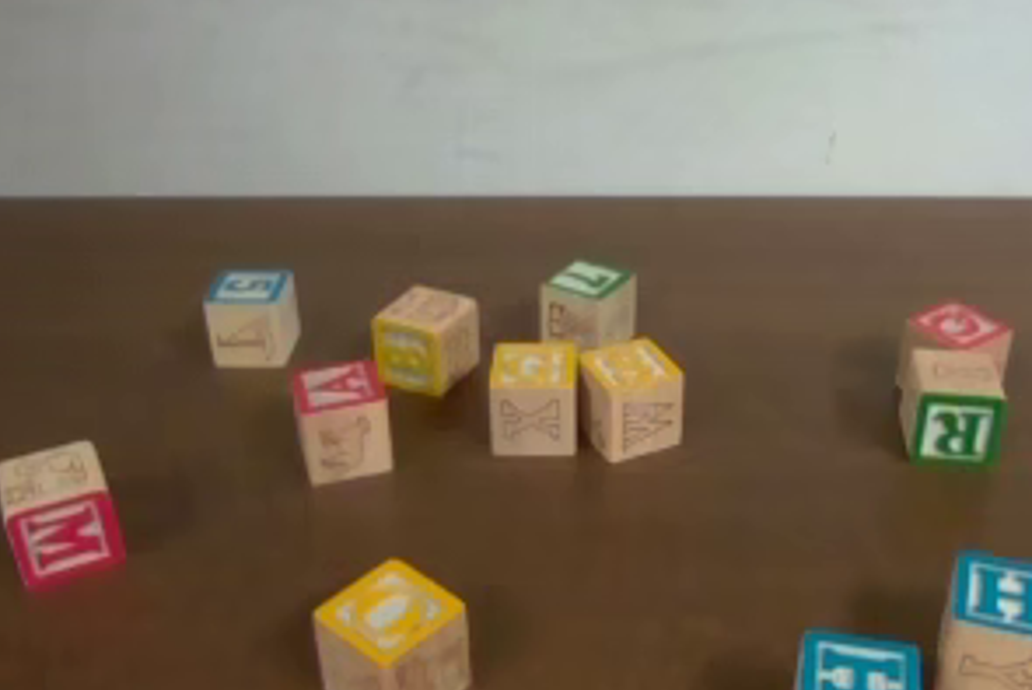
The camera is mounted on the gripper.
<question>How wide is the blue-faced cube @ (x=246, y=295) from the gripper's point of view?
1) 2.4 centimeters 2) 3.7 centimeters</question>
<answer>2)</answer>
